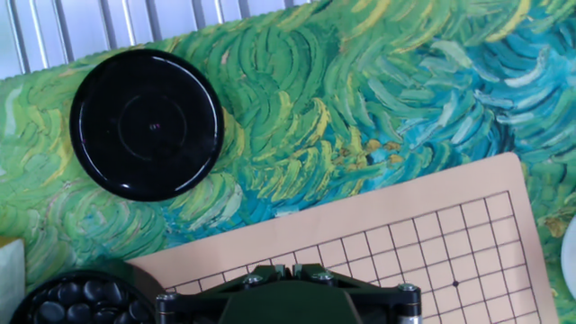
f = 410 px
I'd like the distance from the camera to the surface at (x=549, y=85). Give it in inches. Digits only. 14.6
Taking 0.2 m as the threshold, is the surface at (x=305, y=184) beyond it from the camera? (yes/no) Yes.
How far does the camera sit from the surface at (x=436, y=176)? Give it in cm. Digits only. 37.3
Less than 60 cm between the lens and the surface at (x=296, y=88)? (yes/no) Yes.
